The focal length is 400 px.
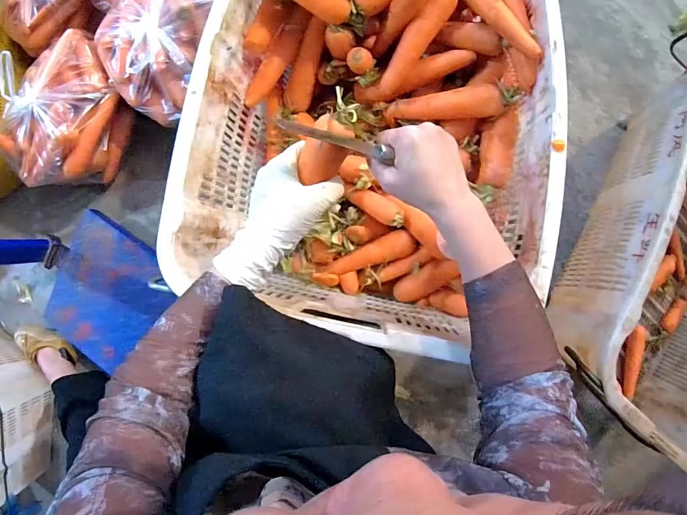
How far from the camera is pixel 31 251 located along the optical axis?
0.705m

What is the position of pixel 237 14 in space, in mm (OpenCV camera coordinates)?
(-137, -343, 477)

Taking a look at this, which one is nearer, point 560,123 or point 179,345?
point 179,345

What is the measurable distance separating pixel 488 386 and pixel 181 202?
0.405 metres

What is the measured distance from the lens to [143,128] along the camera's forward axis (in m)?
0.782

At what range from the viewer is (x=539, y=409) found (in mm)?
309

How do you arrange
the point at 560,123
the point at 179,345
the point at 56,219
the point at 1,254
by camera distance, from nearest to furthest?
the point at 179,345 → the point at 560,123 → the point at 1,254 → the point at 56,219

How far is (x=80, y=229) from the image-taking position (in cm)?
71.7

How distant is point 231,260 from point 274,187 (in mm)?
81

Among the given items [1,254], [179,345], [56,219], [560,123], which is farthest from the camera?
[56,219]

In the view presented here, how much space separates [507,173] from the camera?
564 mm

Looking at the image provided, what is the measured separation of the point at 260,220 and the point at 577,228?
709 millimetres

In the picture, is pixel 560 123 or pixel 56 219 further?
pixel 56 219

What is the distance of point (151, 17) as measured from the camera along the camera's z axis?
1.870 ft

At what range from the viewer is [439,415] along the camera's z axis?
769mm

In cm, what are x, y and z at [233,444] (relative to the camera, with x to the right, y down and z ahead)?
(-9.2, 16.5, 31.8)

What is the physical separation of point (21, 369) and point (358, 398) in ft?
2.696

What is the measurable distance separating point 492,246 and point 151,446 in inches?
13.88

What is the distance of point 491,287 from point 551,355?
0.327 feet

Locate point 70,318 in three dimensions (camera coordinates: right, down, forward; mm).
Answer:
(-590, 137, 726)

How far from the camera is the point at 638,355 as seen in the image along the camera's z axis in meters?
0.696

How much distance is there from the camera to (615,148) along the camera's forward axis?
0.718 meters
